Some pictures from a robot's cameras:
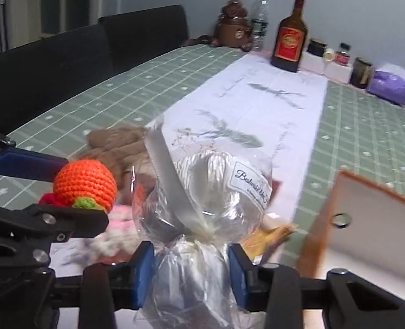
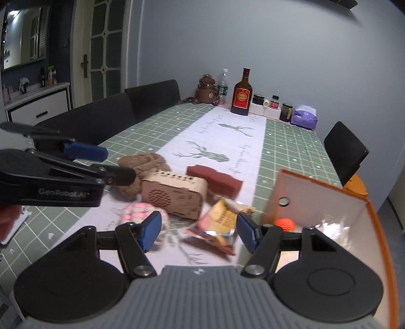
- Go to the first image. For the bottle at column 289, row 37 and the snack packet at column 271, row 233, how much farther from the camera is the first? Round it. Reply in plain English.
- Along the depth axis, the bottle at column 289, row 37 lies beyond the snack packet at column 271, row 233 by 57 centimetres.
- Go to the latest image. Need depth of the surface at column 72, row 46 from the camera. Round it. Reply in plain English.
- From the look of it, the surface at column 72, row 46 is 123 centimetres from the camera.
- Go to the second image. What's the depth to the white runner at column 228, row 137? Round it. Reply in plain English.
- The white runner at column 228, row 137 sits 69 centimetres from the camera.
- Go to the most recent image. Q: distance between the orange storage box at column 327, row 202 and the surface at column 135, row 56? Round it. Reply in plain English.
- The actual distance between the orange storage box at column 327, row 202 and the surface at column 135, row 56 is close to 143 centimetres.
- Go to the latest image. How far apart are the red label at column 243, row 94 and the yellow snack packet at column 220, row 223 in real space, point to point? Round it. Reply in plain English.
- Going straight from the red label at column 243, row 94 to the yellow snack packet at column 220, row 223 covers 79 centimetres.
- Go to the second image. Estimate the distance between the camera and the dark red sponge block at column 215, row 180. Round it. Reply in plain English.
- The dark red sponge block at column 215, row 180 appears at a camera distance of 38 centimetres.
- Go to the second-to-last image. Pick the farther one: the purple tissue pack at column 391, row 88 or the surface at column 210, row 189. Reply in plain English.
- Between the purple tissue pack at column 391, row 88 and the surface at column 210, row 189, the greater distance from the camera belongs to the purple tissue pack at column 391, row 88.
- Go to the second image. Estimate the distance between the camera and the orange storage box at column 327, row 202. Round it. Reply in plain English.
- The picture puts the orange storage box at column 327, row 202 at a depth of 31 centimetres.
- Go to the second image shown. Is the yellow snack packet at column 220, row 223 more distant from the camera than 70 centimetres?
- No
